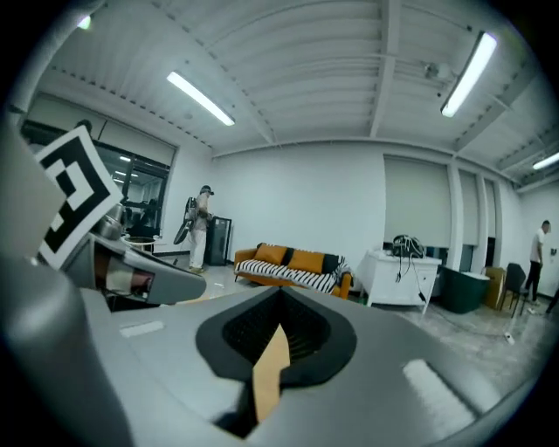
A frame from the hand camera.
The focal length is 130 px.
Input: Need depth of the spot at pixel 296,185 from the camera. Measure in metres. Roughly is fine. Format: JSON
Output: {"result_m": 2.3}
Input: Is the spot at pixel 314,165 or is the spot at pixel 286,277 the farther one from the camera? Format: JSON
Output: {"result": "spot at pixel 314,165"}
Input: Distance of the spot at pixel 296,185 relative to the spot at pixel 330,173, in metres? Roughly is fine. Format: JSON
Output: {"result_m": 0.6}
Input: the depth at the spot at pixel 240,226, in metres? Roughly is fine. Format: JSON
Output: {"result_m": 2.7}
Input: So how far away from us is the spot at pixel 193,143 in this picture, in metres? Roughly is fine. Format: JSON
Output: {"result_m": 2.5}
